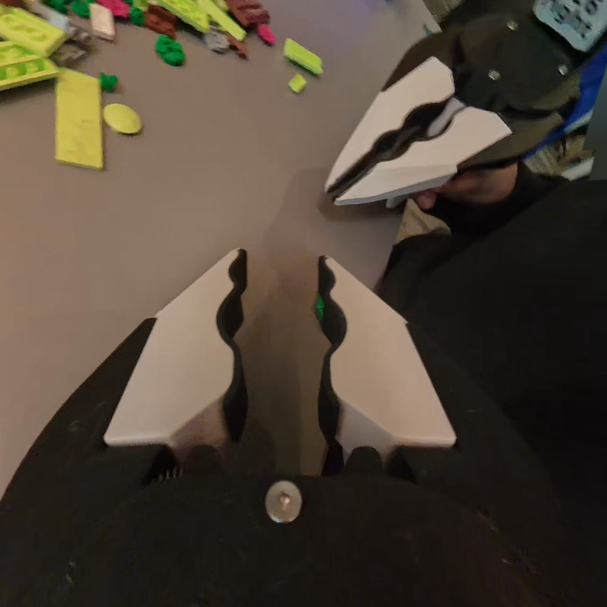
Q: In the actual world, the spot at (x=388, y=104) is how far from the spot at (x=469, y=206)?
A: approx. 13.3 centimetres
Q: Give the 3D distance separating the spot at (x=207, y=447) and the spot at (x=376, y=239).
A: approx. 22.0 centimetres
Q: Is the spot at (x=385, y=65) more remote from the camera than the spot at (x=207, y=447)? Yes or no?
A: yes
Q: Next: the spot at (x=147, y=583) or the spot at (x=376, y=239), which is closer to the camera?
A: the spot at (x=147, y=583)
